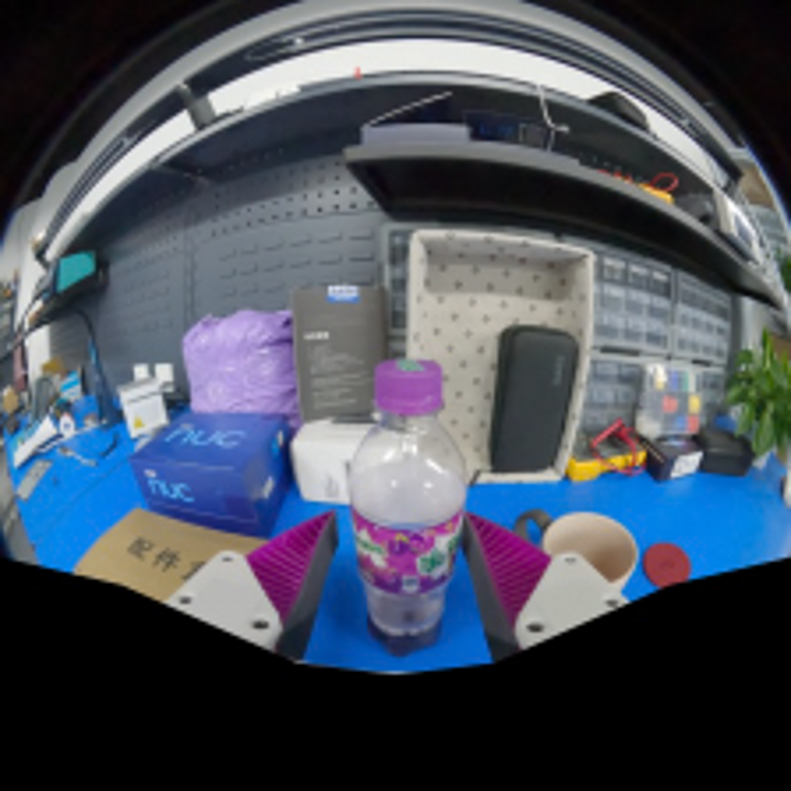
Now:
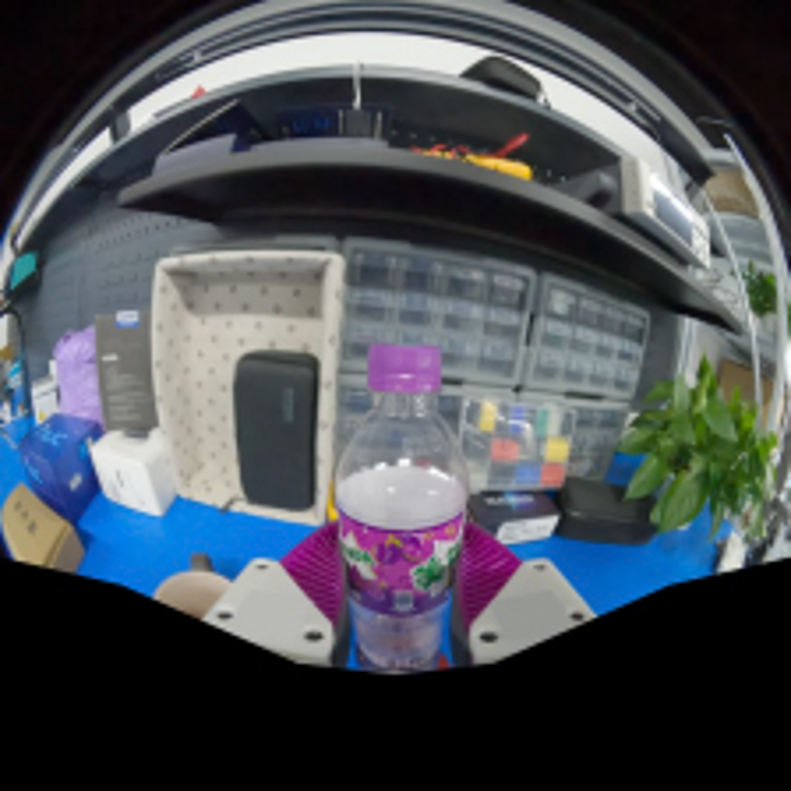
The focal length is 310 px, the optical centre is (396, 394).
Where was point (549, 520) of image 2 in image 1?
[696, 456]
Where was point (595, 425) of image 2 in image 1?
[707, 386]
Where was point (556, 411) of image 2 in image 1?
[692, 374]
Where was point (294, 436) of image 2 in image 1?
[558, 397]
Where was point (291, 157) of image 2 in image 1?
[562, 168]
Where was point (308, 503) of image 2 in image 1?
[551, 460]
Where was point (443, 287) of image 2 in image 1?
[625, 279]
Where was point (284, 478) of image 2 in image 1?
[540, 439]
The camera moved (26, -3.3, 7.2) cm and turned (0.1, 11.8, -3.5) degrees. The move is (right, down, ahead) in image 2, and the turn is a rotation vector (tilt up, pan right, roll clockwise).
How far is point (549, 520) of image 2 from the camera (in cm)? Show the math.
In image 1: (696, 456)
Lens distortion: too large to triangulate
Estimated depth ≈ 38.0 cm
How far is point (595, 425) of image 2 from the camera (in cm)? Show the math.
In image 1: (707, 386)
Lens distortion: too large to triangulate
Estimated depth ≈ 48.9 cm
